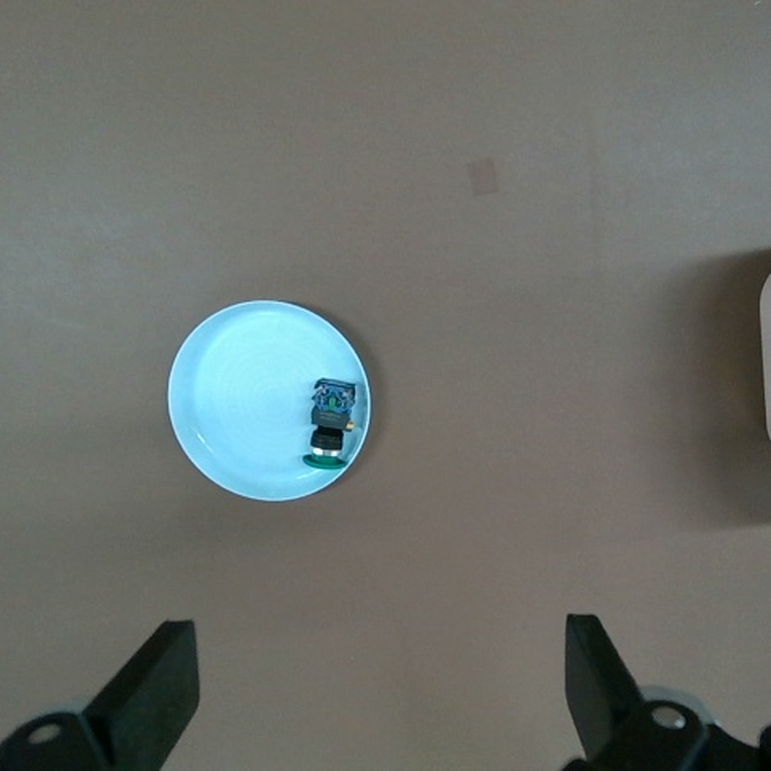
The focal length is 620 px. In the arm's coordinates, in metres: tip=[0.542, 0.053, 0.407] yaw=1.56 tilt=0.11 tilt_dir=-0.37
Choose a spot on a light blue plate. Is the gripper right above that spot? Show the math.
Light blue plate: at (246, 373)
Where the gripper would land: (430, 375)
Gap right in the picture ≈ -0.169 m
Gap up in the picture ≈ 0.004 m
Picture right, in the arm's axes = (cos(yaw), sin(yaw)) = (cos(1.56), sin(1.56)) = (0.011, 1.000)
Picture up, in the arm's axes = (-sin(yaw), cos(yaw)) = (-1.000, 0.011)
Move = gap right × picture right + gap up × picture up = -0.169 × (0.011, 1.000) + 0.004 × (-1.000, 0.011) = (-0.006, -0.169) m
Goal = tip + move = (0.542, 0.053) + (-0.006, -0.169) = (0.536, -0.116) m
Distance to move = √((-0.006)² + (-0.169)²) = 0.169 m
Lined up (within 0.02 m)? 0.169 ≥ 0.02, so no
